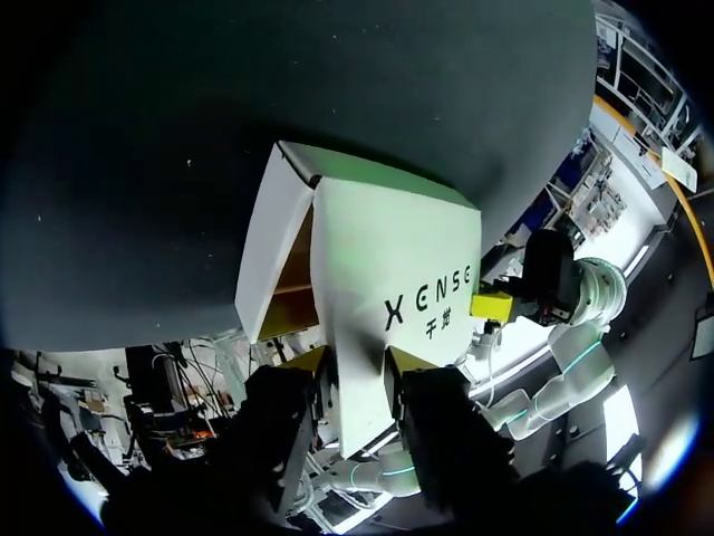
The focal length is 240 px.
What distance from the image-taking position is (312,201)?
0.086 meters

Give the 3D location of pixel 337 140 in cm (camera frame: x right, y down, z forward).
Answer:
(-1.2, -6.9, 12.0)

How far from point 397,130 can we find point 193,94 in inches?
4.74

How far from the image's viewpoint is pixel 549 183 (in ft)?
9.647

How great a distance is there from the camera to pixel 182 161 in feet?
0.257

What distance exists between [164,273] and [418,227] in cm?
16.2

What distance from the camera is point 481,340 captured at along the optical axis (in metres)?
1.328

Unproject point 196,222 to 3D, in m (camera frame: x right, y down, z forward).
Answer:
(-0.090, -0.022, 0.108)

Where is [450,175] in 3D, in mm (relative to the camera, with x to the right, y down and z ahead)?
(89, -85, 208)

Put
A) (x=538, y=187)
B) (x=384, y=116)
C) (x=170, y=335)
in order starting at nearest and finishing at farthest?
1. (x=384, y=116)
2. (x=170, y=335)
3. (x=538, y=187)

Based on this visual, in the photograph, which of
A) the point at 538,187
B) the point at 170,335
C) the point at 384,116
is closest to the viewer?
the point at 384,116

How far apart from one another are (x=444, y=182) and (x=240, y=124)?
19.0 cm

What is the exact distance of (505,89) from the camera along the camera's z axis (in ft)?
0.462

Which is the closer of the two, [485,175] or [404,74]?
[404,74]

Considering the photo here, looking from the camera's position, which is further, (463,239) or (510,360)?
(510,360)

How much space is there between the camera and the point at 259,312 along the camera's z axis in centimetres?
13.6

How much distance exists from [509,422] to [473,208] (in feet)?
2.069

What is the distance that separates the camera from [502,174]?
0.903ft

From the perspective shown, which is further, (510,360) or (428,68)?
(510,360)

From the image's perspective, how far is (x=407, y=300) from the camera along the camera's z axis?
132 millimetres

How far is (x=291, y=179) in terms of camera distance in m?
0.088

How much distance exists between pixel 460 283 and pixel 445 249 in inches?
1.98

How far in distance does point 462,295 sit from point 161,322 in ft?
0.876
